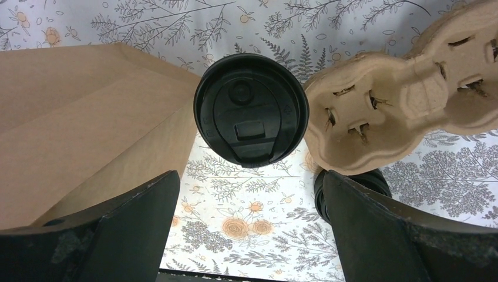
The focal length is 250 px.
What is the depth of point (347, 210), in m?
0.11
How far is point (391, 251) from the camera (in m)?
0.08
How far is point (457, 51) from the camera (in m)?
0.23
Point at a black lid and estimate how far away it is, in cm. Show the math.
Pixel: (251, 108)
Edge pixels: (199, 84), (302, 136)
Apparent size = sqrt((302 - 199)**2 + (136 - 84)**2) = 115 px
Actual size ~ 8.5 cm
Depth = focal length * actual size / apparent size = 250 * 8.5 / 115 = 18.5 cm
